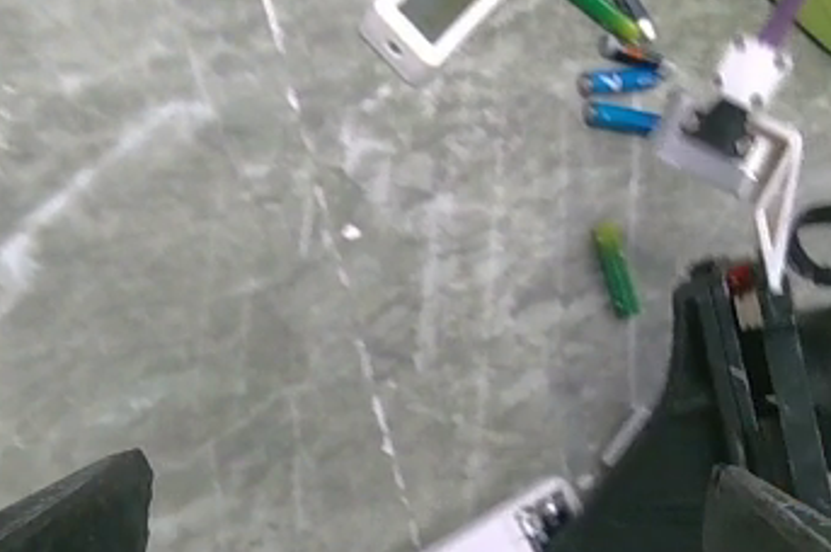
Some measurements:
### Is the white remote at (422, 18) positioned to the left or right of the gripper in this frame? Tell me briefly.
Going by the photo, left.

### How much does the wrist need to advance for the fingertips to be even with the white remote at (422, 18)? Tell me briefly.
The white remote at (422, 18): 0.274 metres.

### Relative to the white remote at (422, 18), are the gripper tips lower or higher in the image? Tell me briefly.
The gripper tips are lower in the image.

